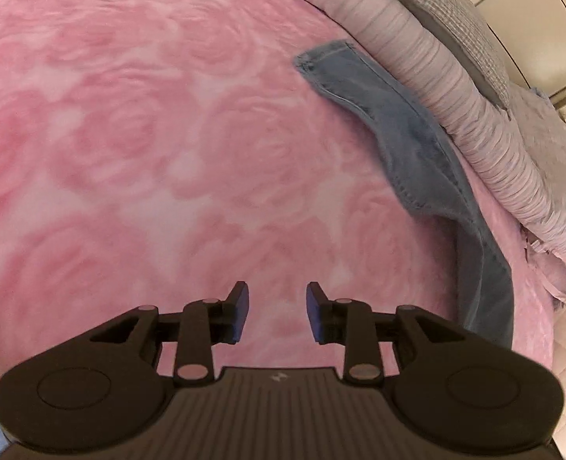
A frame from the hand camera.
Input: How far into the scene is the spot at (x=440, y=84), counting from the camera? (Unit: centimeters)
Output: 37.5 centimetres
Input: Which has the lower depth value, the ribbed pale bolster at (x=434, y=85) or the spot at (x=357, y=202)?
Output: the spot at (x=357, y=202)
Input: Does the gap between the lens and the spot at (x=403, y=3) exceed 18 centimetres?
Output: yep
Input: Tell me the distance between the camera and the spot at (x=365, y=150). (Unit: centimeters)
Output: 26.6 centimetres
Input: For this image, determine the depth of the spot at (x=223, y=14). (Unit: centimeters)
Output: 22.7 centimetres
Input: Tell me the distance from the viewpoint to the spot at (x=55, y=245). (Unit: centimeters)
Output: 11.6 centimetres
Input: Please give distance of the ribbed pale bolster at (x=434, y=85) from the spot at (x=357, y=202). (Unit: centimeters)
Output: 31.0 centimetres
